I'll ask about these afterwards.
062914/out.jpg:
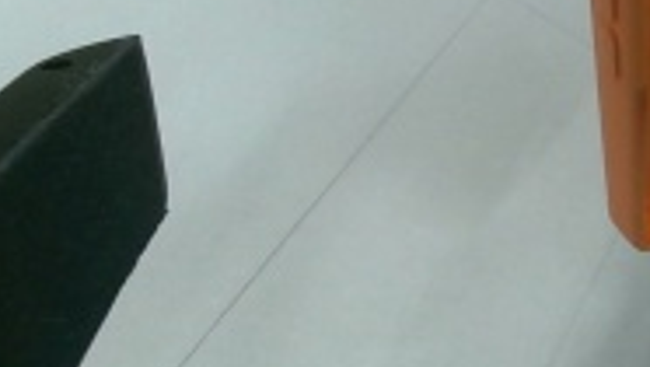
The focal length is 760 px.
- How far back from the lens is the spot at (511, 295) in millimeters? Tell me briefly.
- The spot at (511, 295) sits about 246 mm away.
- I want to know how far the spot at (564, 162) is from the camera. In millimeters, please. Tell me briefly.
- 271 mm, roughly.
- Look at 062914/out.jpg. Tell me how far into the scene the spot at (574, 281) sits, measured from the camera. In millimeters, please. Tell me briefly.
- 250 mm, roughly.
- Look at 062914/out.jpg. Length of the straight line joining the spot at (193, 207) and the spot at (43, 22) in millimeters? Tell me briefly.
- Straight line: 92 mm.
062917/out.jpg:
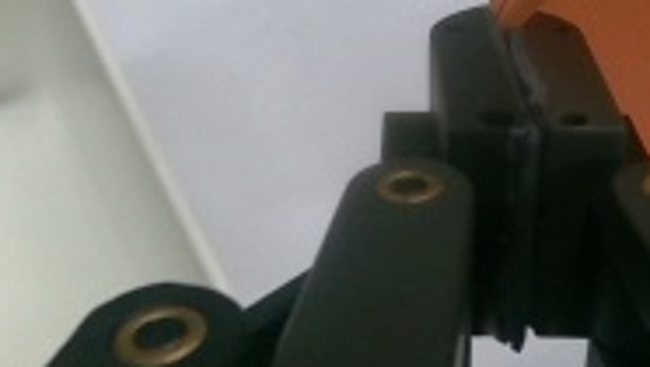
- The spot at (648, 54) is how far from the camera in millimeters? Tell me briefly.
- Its depth is about 141 mm.
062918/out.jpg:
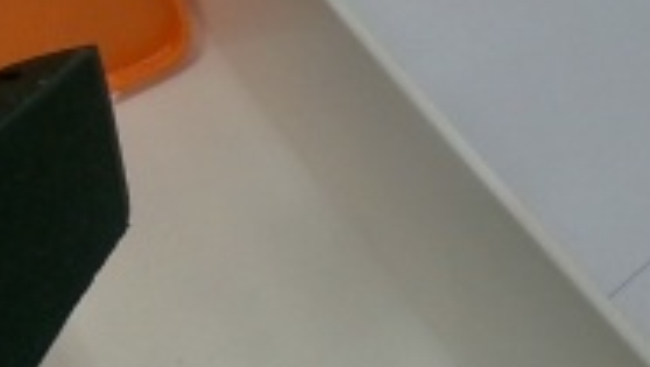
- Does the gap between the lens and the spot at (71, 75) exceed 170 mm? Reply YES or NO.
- NO
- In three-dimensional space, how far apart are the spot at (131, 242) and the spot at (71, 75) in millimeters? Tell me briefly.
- The distance is about 163 mm.
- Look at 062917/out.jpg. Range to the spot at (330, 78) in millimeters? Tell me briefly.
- It's roughly 316 mm from the lens.
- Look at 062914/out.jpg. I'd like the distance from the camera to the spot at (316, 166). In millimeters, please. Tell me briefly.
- The depth is 264 mm.
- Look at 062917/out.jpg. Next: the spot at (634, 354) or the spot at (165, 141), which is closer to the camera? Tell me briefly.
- That would be the spot at (634, 354).
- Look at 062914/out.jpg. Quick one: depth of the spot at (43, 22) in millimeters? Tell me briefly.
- Somewhere near 284 mm.
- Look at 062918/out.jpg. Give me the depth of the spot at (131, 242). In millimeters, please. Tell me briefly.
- Maybe 240 mm.
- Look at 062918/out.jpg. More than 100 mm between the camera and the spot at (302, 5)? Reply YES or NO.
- YES
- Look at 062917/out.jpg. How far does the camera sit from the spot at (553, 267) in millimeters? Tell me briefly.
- 90 mm from the camera.
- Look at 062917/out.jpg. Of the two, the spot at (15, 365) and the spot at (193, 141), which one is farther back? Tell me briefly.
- The spot at (193, 141), I'd say.
